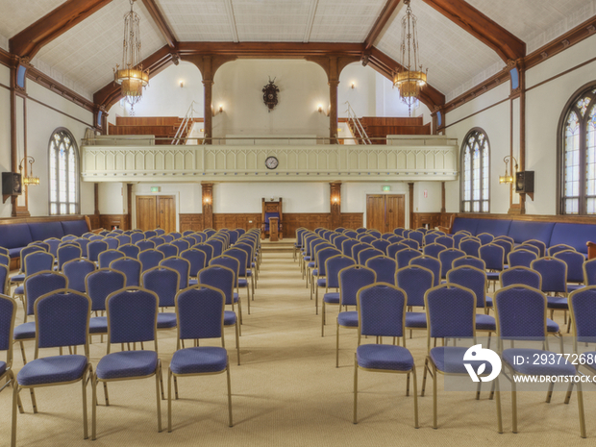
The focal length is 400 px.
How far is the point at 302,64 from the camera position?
22.6 meters

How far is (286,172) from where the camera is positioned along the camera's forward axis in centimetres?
1725

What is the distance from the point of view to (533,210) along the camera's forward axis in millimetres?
13070

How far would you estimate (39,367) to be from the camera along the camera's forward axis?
3.28m

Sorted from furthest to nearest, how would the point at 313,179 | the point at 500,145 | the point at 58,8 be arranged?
the point at 313,179, the point at 500,145, the point at 58,8

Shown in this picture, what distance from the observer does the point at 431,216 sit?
67.7ft

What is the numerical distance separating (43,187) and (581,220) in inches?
678

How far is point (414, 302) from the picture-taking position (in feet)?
17.3

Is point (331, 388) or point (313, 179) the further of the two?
point (313, 179)

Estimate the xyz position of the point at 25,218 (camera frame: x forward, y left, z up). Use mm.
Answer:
(13217, 8999, 158)

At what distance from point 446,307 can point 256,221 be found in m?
17.8

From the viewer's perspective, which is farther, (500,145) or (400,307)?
(500,145)

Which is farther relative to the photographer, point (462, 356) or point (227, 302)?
point (227, 302)

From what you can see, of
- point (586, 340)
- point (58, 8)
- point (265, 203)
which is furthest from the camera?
point (265, 203)

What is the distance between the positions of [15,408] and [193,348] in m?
1.40

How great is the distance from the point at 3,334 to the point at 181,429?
1.79 metres

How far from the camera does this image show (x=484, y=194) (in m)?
16.3

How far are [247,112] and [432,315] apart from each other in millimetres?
20391

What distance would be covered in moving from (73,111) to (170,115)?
7.53 metres

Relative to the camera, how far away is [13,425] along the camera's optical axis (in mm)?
2957

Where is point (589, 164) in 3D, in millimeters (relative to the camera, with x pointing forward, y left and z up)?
(10917, -7801, 1568)

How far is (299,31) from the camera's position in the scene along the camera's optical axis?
17284mm

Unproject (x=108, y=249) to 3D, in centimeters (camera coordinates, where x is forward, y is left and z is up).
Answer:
(795, 376, -51)
